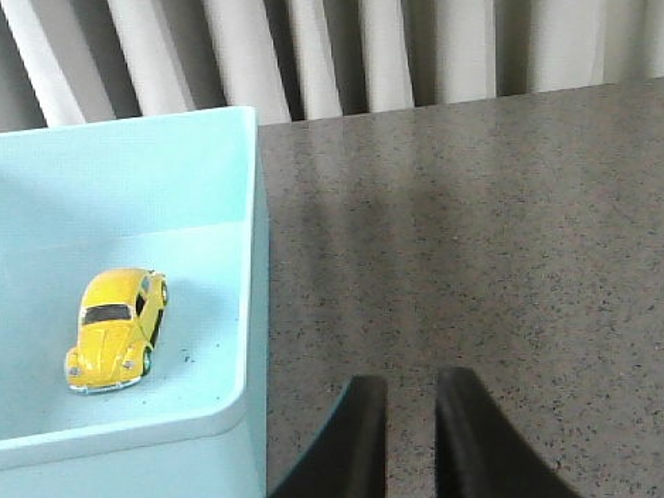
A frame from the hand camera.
Question: Rotating the image by a half turn, which half holds the yellow beetle, left or right?
a. left
b. right
Answer: b. right

Question: Say someone nudges the box near (149, 468) straight away from the middle of the picture. Would it slide left or right?
a. left
b. right
Answer: a. left

